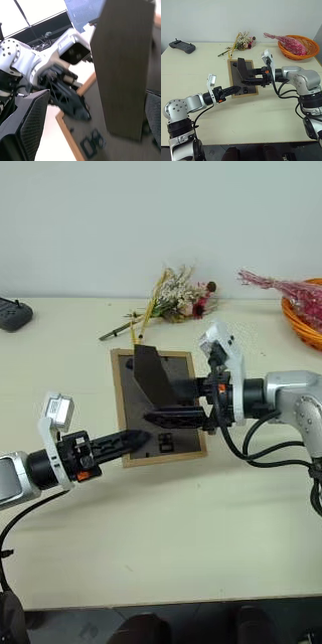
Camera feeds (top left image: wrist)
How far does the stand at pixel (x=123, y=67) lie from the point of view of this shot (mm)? 94
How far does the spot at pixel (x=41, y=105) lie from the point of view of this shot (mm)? 85
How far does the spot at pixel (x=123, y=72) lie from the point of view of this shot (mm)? 96
